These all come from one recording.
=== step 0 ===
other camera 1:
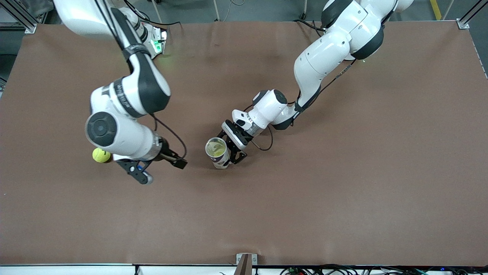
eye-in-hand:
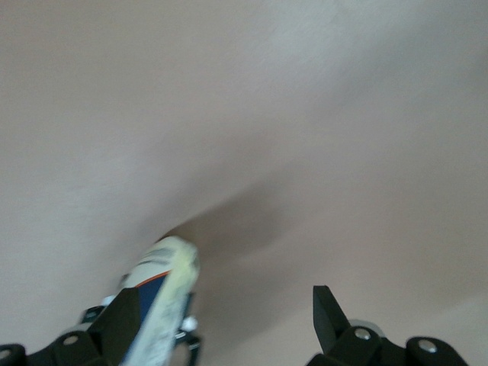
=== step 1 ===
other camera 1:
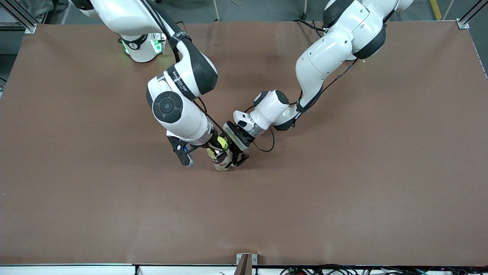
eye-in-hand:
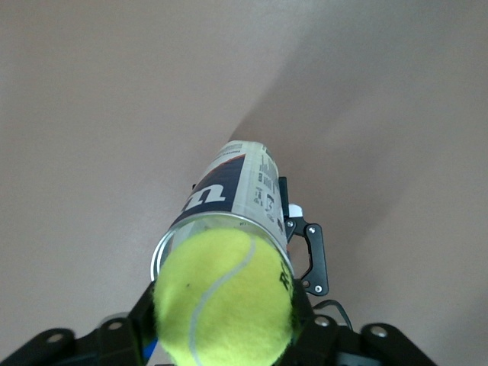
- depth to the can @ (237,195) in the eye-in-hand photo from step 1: 6.8 in
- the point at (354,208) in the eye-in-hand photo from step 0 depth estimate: 15.1 in
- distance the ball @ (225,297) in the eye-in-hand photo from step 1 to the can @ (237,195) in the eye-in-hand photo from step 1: 2.7 in
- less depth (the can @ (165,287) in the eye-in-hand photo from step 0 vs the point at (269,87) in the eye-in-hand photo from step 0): the can @ (165,287) in the eye-in-hand photo from step 0
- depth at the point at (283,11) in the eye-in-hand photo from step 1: 11.9 in
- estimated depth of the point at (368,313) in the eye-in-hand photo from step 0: 17.0 in
